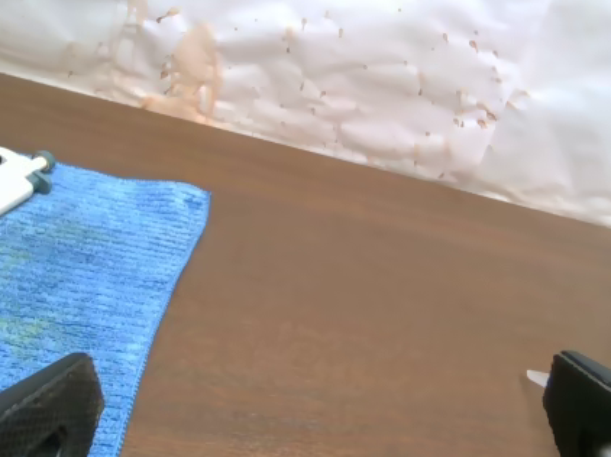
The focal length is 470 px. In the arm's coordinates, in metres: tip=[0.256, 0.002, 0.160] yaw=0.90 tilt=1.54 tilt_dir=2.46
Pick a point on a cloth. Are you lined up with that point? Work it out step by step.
Cloth: at (18, 310)
Where the gripper would land if lowered vertically: below the picture
Gap right in the picture ~ -0.152 m
Gap up in the picture ~ 0.142 m
Picture right, in the arm's axes = (cos(yaw), sin(yaw)) = (cos(0.90), sin(0.90)) = (0.622, 0.783)
Picture up, in the arm's axes = (-sin(yaw), cos(yaw)) = (-0.783, 0.622)
Move = gap right * picture right + gap up * picture up = -0.152 * (0.622, 0.783) + 0.142 * (-0.783, 0.622) = (-0.206, -0.031) m
Goal = tip + move = (0.256, 0.002) + (-0.206, -0.031) = (0.050, -0.029) m
Length of the move = sqrt((-0.206)**2 + (-0.031)**2) = 0.208 m
Lined up (within 0.02 m)? 0.208 >= 0.02, so no
